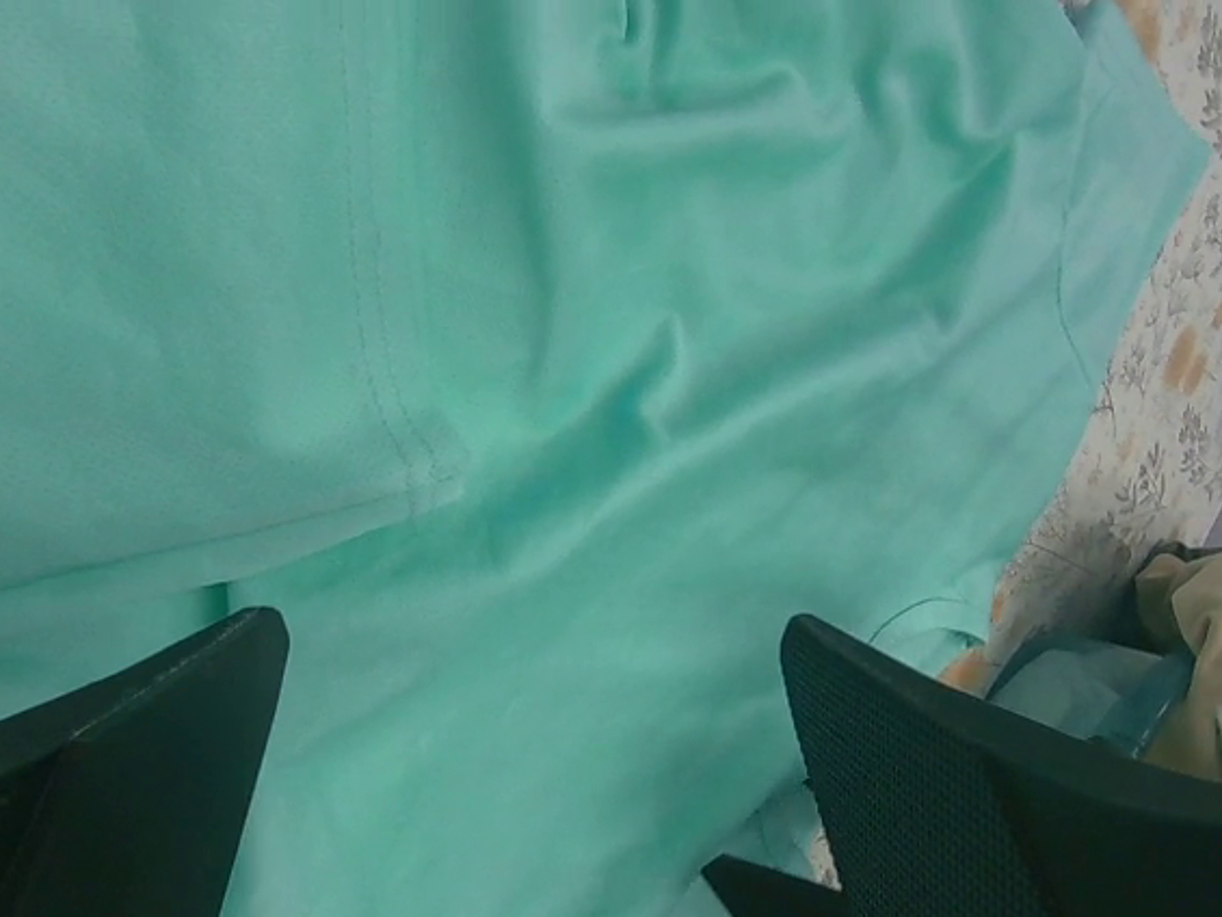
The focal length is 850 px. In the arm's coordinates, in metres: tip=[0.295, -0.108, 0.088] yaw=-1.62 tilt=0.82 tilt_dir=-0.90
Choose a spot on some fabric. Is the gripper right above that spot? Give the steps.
Fabric: at (755, 379)
Where the gripper would land: (343, 516)
Gap right in the image ≈ 0.146 m
Gap up in the image ≈ 0.015 m
Image right, in the arm's axes = (cos(yaw), sin(yaw)) = (cos(-1.62), sin(-1.62)) = (-0.049, -0.999)
Image up, in the arm's axes = (-sin(yaw), cos(yaw)) = (0.999, -0.049)
Move = gap right × image right + gap up × image up = 0.146 × (-0.049, -0.999) + 0.015 × (0.999, -0.049) = (0.008, -0.147) m
New position = tip + move = (0.295, -0.108) + (0.008, -0.147) = (0.303, -0.255) m
Length of the move = √(0.008² + (-0.147)²) = 0.147 m
Lined up (within 0.02 m)? 0.147 ≥ 0.02, so no
